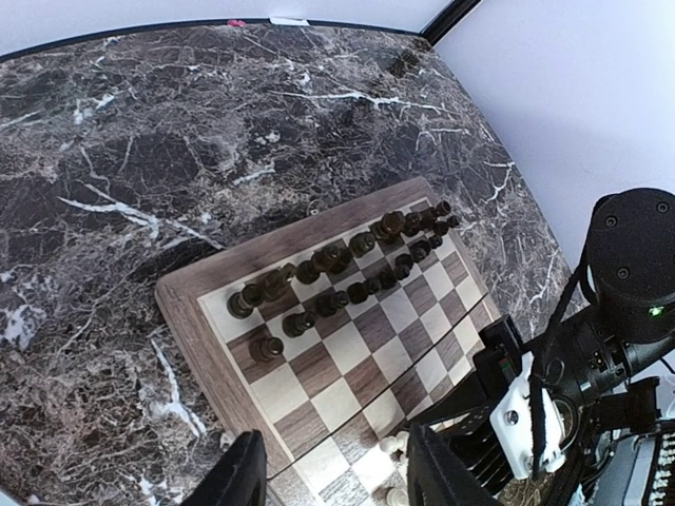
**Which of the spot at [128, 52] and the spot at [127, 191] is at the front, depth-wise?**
The spot at [127, 191]

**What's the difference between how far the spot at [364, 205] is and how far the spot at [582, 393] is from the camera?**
5.8 inches

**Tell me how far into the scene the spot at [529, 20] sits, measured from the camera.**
19.9 inches

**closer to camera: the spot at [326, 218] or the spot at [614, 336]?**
The spot at [614, 336]

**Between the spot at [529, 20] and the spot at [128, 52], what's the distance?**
26.0 inches

